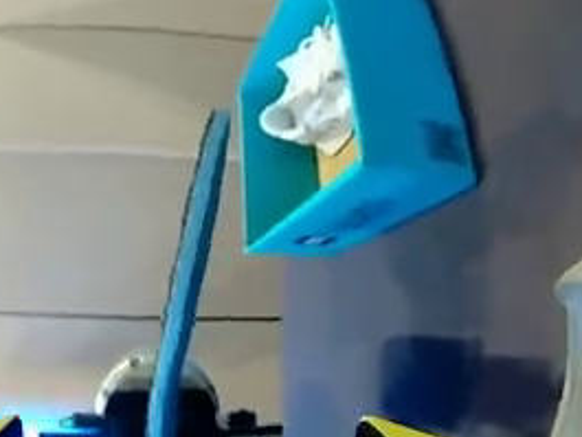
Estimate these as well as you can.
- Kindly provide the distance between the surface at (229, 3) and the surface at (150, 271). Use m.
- Approx. 1.398 metres
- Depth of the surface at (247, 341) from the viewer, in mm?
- Approx. 1964 millimetres
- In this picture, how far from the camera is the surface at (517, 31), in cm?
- Approx. 38.3 centimetres
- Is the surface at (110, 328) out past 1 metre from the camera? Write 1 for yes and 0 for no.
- 1
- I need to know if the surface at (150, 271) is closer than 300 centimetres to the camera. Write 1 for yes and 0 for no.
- 1
